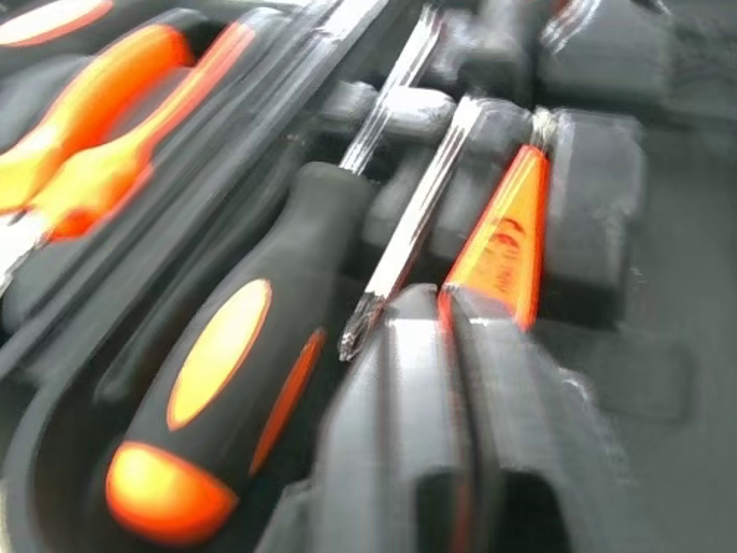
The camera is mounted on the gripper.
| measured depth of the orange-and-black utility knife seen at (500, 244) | 5 in |
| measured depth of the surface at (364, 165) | 6 in |
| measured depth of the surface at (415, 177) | 6 in |
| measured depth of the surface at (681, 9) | 7 in |
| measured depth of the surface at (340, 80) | 7 in |
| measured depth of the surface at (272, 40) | 7 in |
